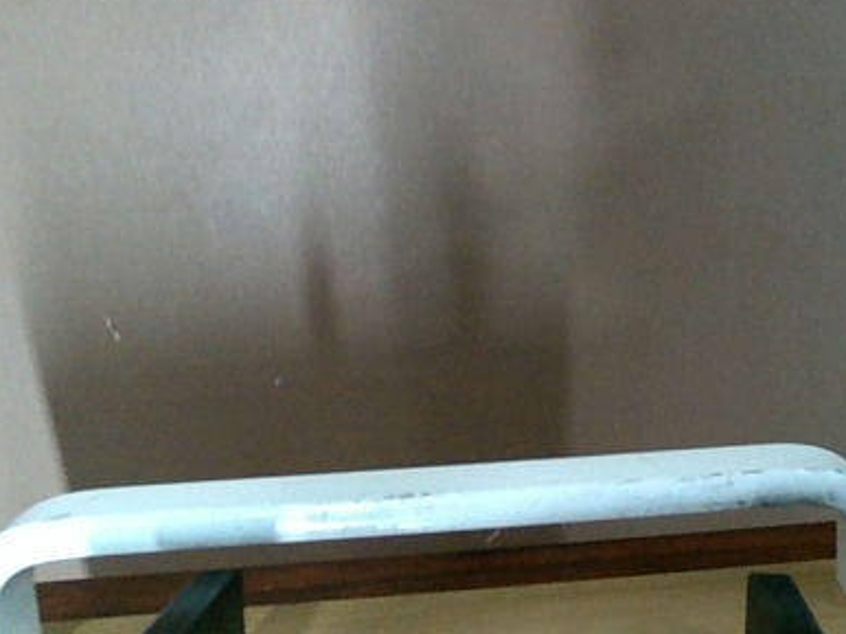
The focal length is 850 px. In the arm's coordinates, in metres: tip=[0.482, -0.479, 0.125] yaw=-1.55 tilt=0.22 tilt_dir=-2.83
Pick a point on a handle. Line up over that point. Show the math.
Handle: at (432, 496)
Where the gripper would land: (492, 343)
Gap right in the picture ~ -0.010 m
Gap up in the picture ~ 0.025 m (measured parallel to the ground, though from here the point appears below the landing spot)
Picture right, in the arm's axes = (cos(yaw), sin(yaw)) = (cos(-1.55), sin(-1.55)) = (0.021, -1.000)
Picture up, in the arm's axes = (-sin(yaw), cos(yaw)) = (1.000, 0.021)
Move = gap right * picture right + gap up * picture up = -0.010 * (0.021, -1.000) + 0.025 * (1.000, 0.021) = (0.025, 0.011) m
Goal = tip + move = (0.482, -0.479) + (0.025, 0.011) = (0.507, -0.468) m
Distance to move = sqrt(0.025**2 + 0.011**2) = 0.027 m
Already lined up (within 0.02 m)? 0.027 >= 0.02, so no
